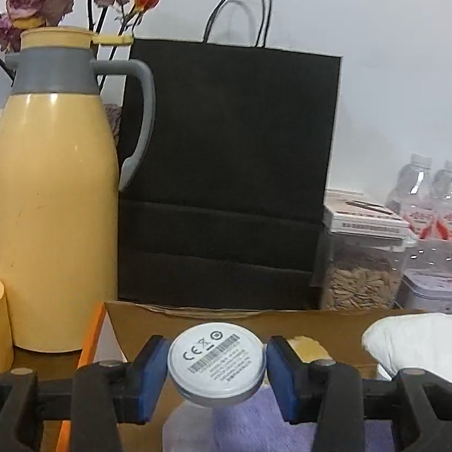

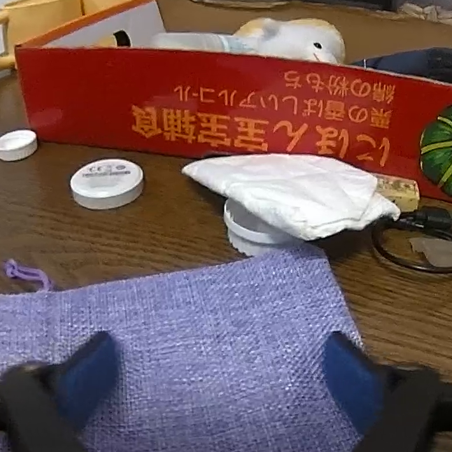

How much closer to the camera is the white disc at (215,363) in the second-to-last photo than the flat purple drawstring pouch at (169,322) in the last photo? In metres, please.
0.036m.
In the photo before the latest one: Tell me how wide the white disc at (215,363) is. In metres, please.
0.033m.
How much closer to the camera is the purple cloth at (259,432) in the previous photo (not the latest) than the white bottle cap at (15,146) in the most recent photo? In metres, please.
0.068m.
